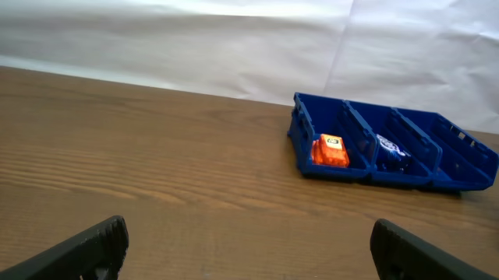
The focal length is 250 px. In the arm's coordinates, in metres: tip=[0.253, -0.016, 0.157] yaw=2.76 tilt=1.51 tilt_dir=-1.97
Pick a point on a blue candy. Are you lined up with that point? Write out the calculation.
Blue candy: at (393, 152)
Going straight down, the gripper lands: below the picture
Gap right in the picture ≈ 0.242 m
Gap up in the picture ≈ 0.288 m
Picture right, in the arm's axes = (cos(yaw), sin(yaw)) = (cos(2.76), sin(2.76)) = (-0.928, 0.372)
Picture up, in the arm's axes = (-sin(yaw), cos(yaw)) = (-0.372, -0.928)
Move = gap right × picture right + gap up × picture up = 0.242 × (-0.928, 0.372) + 0.288 × (-0.372, -0.928) = (-0.332, -0.177) m
New position = tip + move = (0.253, -0.016) + (-0.332, -0.177) = (-0.079, -0.193) m
Distance to move = √((-0.332)² + (-0.177)²) = 0.376 m
Lined up (within 0.02 m)? 0.376 ≥ 0.02, so no
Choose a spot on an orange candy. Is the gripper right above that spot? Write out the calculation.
Orange candy: at (330, 150)
Going straight down, the gripper lands: below the picture
Gap right in the picture ≈ 0.136 m
Gap up in the picture ≈ 0.270 m
Picture right, in the arm's axes = (cos(yaw), sin(yaw)) = (cos(2.76), sin(2.76)) = (-0.928, 0.372)
Picture up, in the arm's axes = (-sin(yaw), cos(yaw)) = (-0.372, -0.928)
Move = gap right × picture right + gap up × picture up = 0.136 × (-0.928, 0.372) + 0.270 × (-0.372, -0.928) = (-0.227, -0.200) m
New position = tip + move = (0.253, -0.016) + (-0.227, -0.200) = (0.026, -0.216) m
Distance to move = √((-0.227)² + (-0.200)²) = 0.303 m
Lined up (within 0.02 m)? 0.303 ≥ 0.02, so no
